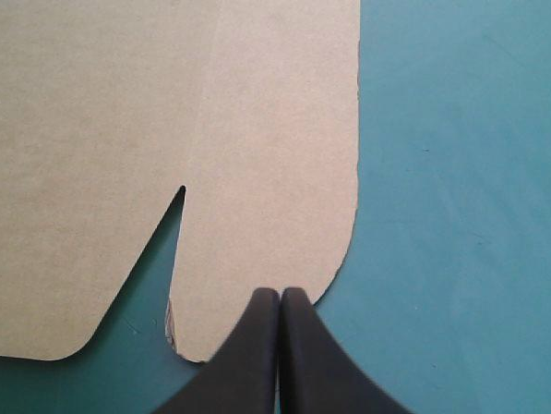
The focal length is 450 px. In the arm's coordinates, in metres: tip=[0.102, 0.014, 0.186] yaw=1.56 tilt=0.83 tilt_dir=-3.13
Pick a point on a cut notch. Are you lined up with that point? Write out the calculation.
Cut notch: pixel (168, 245)
Spot straight below the gripper: (278, 370)
Offset right in the picture ~ -0.061 m
Offset up in the picture ~ 0.062 m
Picture right, in the arm's axes = (cos(yaw), sin(yaw)) = (cos(1.56), sin(1.56)) = (0.011, 1.000)
Picture up, in the arm's axes = (-sin(yaw), cos(yaw)) = (-1.000, 0.011)
Move = offset right * picture right + offset up * picture up = -0.061 * (0.011, 1.000) + 0.062 * (-1.000, 0.011) = (-0.063, -0.060) m
New position = tip + move = (0.102, 0.014) + (-0.063, -0.060) = (0.039, -0.046) m
Length of the move = sqrt((-0.063)**2 + (-0.060)**2) = 0.087 m
Lined up (within 0.02 m)? 0.087 >= 0.02, so no
